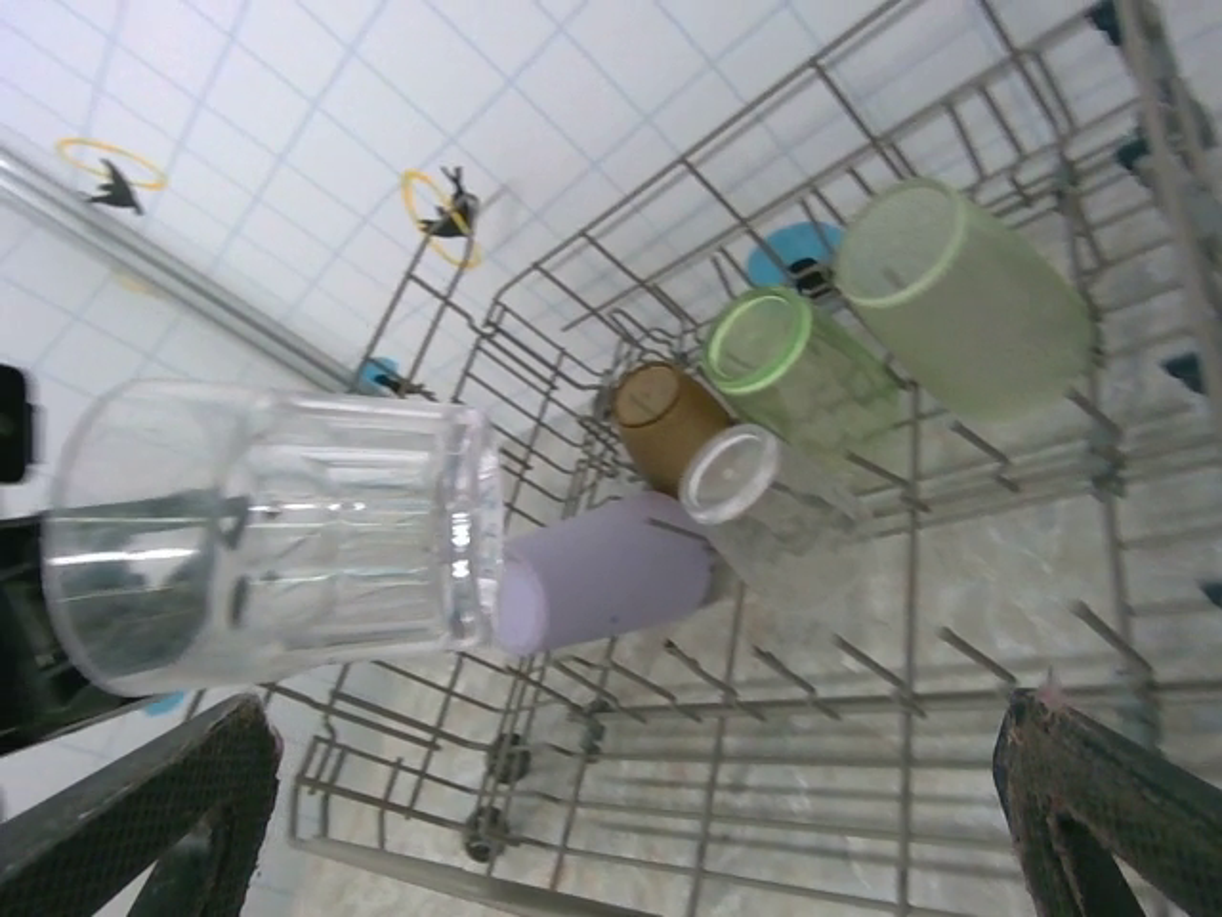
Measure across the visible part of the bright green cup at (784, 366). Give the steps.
Actual size ≈ 11.9 cm
Opposite edges: (720, 314), (885, 447)
Size in pixels = √((885 − 720)² + (447 − 314)²) = 212 px
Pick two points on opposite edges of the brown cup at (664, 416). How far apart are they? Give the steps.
Actual size ≈ 6.2 cm
Opposite edges: (631, 458), (694, 379)
Size in pixels = √((694 − 631)² + (458 − 379)²) = 101 px
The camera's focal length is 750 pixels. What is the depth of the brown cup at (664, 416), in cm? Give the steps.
Depth = focal length × actual size ÷ size in pixels = 750 × 6.2 ÷ 101 = 46.0 cm
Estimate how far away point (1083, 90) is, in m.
0.440
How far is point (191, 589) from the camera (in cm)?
16.5
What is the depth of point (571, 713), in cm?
52.8
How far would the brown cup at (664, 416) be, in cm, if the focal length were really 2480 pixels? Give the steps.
Depth = focal length × actual size ÷ size in pixels = 2480 × 6.2 ÷ 101 = 152.2 cm
